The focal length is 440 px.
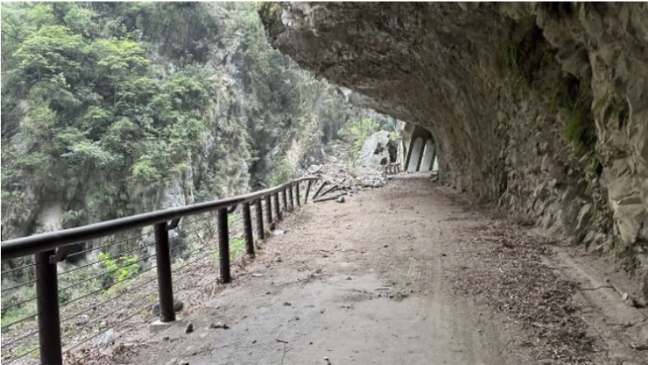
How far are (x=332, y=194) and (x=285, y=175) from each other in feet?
69.3

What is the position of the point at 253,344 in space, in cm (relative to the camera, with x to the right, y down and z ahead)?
(-53, 123, 333)

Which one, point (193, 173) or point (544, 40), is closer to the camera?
point (544, 40)

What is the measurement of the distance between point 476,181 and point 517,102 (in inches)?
198

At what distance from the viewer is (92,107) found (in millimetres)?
25531

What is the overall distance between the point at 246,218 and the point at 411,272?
8.17 feet

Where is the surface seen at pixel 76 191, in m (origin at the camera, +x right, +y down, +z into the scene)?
(-13.97, 0.53, 24.70)

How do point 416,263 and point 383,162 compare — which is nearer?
point 416,263

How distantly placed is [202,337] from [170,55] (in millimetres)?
34667

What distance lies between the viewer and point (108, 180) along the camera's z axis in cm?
2502

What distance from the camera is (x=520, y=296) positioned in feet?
13.5

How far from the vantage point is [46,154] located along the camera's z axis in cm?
2398

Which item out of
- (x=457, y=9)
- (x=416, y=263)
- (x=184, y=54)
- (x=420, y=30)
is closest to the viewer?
(x=416, y=263)

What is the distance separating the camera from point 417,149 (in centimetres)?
3406

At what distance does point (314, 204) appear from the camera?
15.6 metres

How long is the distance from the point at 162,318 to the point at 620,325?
3.72 meters

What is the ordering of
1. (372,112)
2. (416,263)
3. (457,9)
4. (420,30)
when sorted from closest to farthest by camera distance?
(416,263) → (457,9) → (420,30) → (372,112)

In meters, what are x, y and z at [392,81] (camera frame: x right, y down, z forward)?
(2.39, -3.53, 15.33)

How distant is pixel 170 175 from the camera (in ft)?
88.2

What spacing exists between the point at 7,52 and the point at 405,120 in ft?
74.8

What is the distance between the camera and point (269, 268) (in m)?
5.95

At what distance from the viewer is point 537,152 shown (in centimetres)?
748

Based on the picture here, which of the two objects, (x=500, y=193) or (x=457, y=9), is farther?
(x=500, y=193)
